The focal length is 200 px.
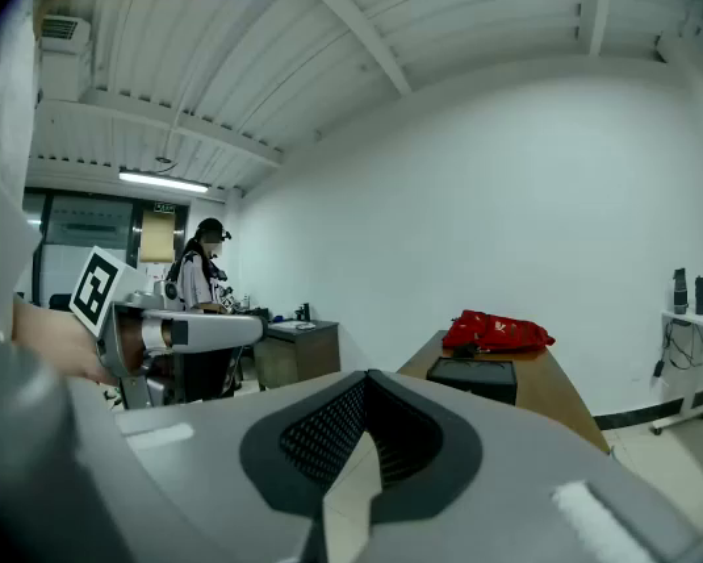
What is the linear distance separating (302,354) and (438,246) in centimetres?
127.4

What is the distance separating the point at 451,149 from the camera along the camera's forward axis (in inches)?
44.36

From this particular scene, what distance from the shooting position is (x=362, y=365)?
1.652m

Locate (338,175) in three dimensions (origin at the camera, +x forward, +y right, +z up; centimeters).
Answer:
(177.6, -13.9, 101.3)

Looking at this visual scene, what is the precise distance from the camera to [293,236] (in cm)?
220.8

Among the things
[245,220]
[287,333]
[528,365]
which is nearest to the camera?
[528,365]

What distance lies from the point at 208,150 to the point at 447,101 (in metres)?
2.853

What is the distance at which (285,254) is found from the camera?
90.57 inches

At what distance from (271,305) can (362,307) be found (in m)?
1.454

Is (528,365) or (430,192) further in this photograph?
(430,192)

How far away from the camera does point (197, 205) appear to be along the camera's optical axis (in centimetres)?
305.1

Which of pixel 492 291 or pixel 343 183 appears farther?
pixel 343 183

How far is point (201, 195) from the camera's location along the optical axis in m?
2.994

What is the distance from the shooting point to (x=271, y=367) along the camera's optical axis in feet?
5.642

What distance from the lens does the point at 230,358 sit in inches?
6.87

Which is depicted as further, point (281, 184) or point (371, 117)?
point (281, 184)

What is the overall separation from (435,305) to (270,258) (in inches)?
83.87

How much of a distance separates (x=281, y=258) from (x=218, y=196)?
2.243m

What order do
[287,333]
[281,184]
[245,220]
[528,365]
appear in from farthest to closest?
[245,220] > [281,184] > [287,333] > [528,365]

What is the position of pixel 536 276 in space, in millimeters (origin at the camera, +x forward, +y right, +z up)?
(851, 1040, 23)

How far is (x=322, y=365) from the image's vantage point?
1643 mm

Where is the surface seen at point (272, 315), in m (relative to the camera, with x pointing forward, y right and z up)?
(2.509, -1.028, -0.434)

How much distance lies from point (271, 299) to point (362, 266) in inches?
58.58
